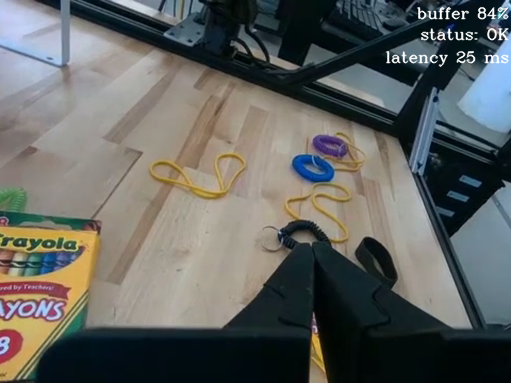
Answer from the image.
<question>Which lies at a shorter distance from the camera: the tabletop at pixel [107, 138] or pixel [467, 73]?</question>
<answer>the tabletop at pixel [107, 138]</answer>
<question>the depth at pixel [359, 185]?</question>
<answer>0.452 m</answer>
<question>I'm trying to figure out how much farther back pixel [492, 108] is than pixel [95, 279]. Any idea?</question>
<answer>3.179 m</answer>
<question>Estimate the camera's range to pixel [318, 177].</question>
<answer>0.423 m</answer>
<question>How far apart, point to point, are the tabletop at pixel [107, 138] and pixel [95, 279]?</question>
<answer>0.171 m</answer>
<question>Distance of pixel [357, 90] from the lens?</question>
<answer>0.722 m</answer>
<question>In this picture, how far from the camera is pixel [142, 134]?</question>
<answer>0.391 m</answer>
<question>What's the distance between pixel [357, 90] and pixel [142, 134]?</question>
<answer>0.501 m</answer>
